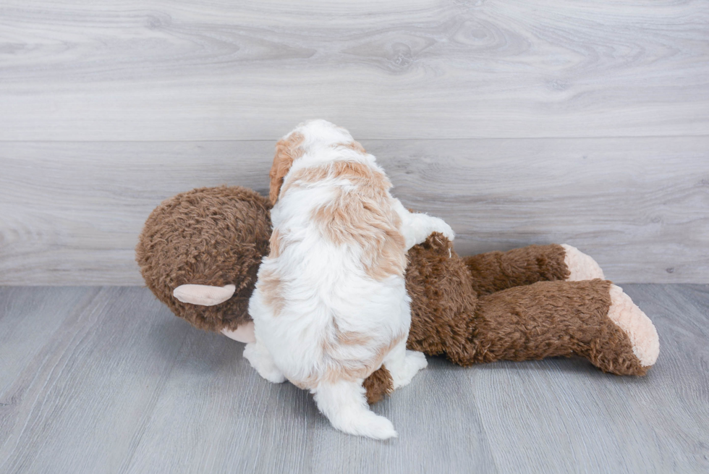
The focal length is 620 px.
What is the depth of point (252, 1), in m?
0.727
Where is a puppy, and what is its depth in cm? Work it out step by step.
Position in the image: (335, 276)
Edges: (328, 122), (344, 430)
Size in pixels = √((344 − 328)² + (430 − 122)²) = 308 px
Actual size ≈ 29.8 cm
Depth = focal length × actual size ÷ size in pixels = 620 × 29.8 ÷ 308 = 60.0 cm
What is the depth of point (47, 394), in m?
0.684
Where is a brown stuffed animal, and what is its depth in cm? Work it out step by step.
Position in the image: (436, 288)
Edges: (136, 248), (657, 335)
Size in pixels = √((657 − 136)² + (335 − 248)²) = 528 px
Actual size ≈ 58.6 cm
Depth = focal length × actual size ÷ size in pixels = 620 × 58.6 ÷ 528 = 68.8 cm
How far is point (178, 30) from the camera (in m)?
0.740
